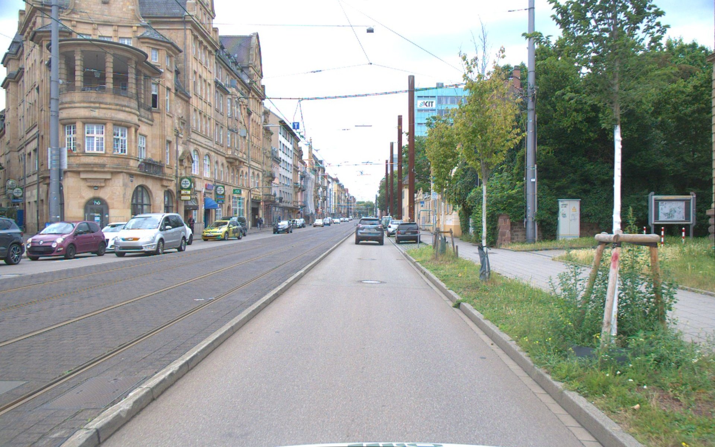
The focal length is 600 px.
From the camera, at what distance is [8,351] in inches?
262

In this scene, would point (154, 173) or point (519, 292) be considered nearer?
point (519, 292)

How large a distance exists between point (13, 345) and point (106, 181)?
116 ft

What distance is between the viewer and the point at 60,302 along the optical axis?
410 inches

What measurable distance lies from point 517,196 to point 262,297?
71.7 ft

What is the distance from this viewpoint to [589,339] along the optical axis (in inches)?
241

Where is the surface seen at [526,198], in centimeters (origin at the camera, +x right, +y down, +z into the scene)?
(820, -103, 3033)

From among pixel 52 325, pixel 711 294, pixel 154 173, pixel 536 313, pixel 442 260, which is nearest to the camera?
pixel 52 325

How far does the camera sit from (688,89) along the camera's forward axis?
97.2 ft

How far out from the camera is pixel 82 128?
128ft

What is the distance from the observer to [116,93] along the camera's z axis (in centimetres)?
4571

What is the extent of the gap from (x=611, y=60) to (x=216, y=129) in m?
64.0

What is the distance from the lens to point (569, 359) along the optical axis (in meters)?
6.23

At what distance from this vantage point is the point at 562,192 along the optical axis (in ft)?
99.4

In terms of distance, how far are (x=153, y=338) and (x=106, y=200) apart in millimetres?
35708

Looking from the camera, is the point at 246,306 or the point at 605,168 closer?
the point at 246,306

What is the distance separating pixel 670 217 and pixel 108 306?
84.4 feet

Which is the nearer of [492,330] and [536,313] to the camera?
[492,330]

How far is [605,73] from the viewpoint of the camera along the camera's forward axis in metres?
6.41

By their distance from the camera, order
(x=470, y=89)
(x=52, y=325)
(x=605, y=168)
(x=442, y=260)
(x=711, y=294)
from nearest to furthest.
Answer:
(x=52, y=325)
(x=711, y=294)
(x=470, y=89)
(x=442, y=260)
(x=605, y=168)

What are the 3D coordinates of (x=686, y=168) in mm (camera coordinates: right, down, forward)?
(16261, -2465, 30225)

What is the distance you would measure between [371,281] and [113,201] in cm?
2959

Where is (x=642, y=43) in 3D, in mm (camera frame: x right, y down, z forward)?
(2878, -1731, 6193)
